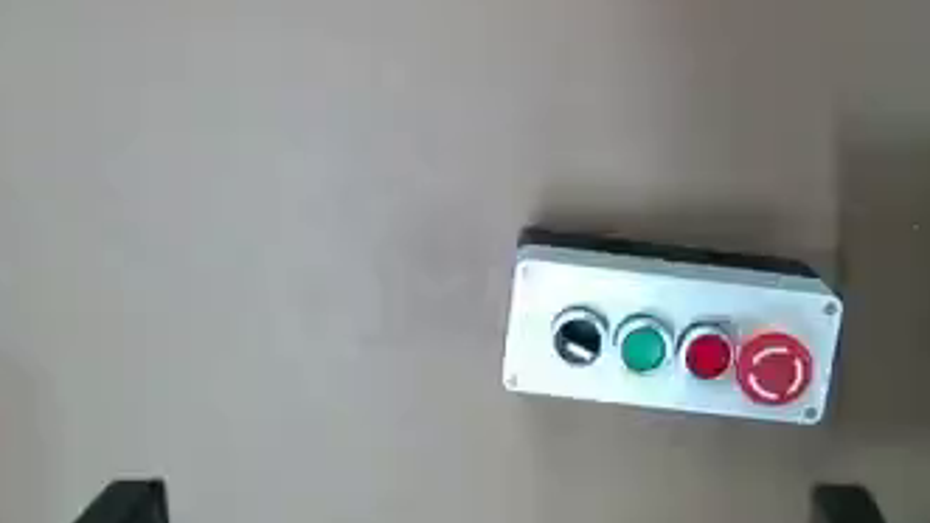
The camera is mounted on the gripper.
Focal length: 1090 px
To fit around the emergency-stop button at pixel column 771, row 364, the fingers should spread 3.7cm.
The camera's distance to the green button at pixel column 642, row 350 comes out to 55.4cm.
The scene depth at the emergency-stop button at pixel column 771, row 364 is 54.8cm.
